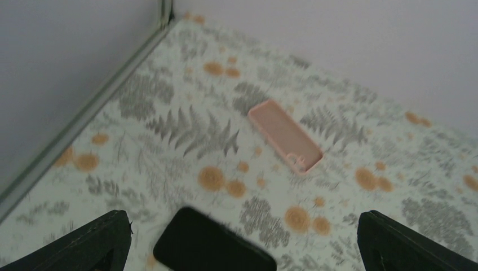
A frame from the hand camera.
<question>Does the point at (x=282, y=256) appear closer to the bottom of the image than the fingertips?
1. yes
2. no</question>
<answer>1</answer>
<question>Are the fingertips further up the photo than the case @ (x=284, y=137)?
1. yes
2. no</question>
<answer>2</answer>
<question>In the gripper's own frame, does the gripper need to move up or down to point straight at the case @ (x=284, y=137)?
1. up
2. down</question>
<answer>2</answer>
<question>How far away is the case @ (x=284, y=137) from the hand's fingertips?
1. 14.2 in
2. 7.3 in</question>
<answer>1</answer>
